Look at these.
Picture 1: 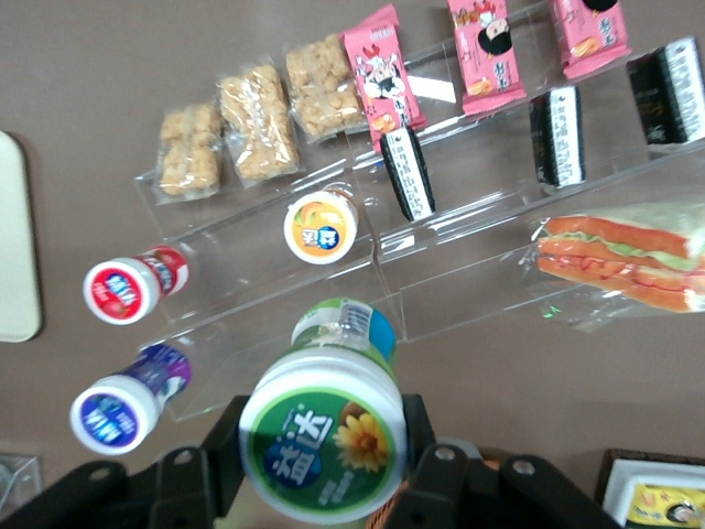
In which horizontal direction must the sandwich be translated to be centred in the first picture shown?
Left
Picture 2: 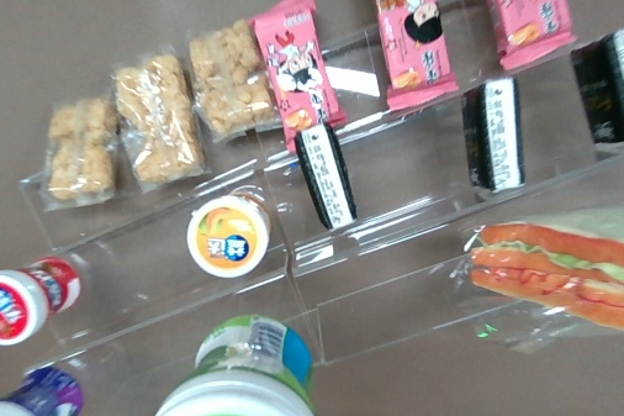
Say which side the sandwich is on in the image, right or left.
Right
